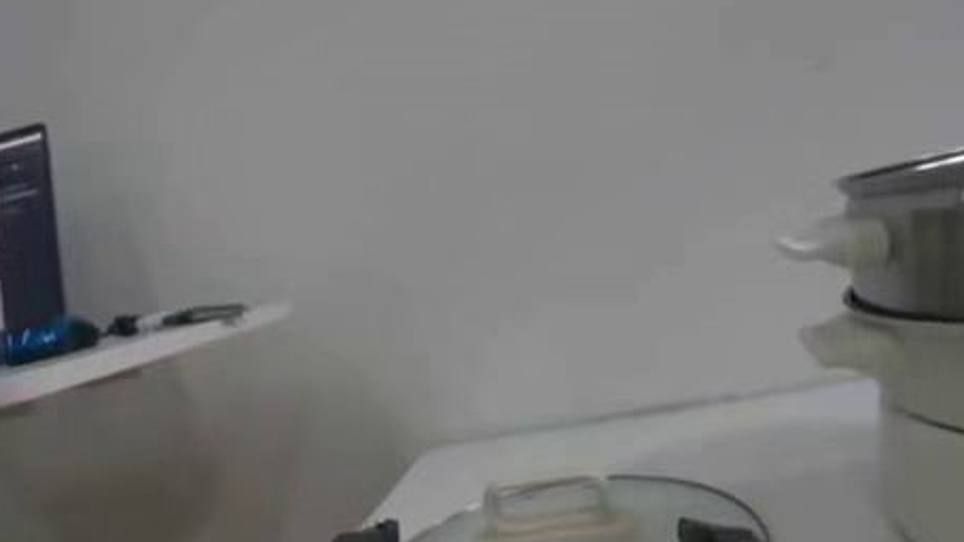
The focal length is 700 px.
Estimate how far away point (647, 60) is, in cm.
71.0
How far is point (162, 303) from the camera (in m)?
0.867
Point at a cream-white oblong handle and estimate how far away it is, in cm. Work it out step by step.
Position in the image: (844, 242)
Opposite edges: (776, 242), (888, 242)
Span in pixels = 888 - 776 = 112 px
Physical span: about 5.9 cm
Distance = focal length * physical span / span in pixels = 700 * 5.9 / 112 = 36.9 cm
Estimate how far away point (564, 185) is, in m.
0.754
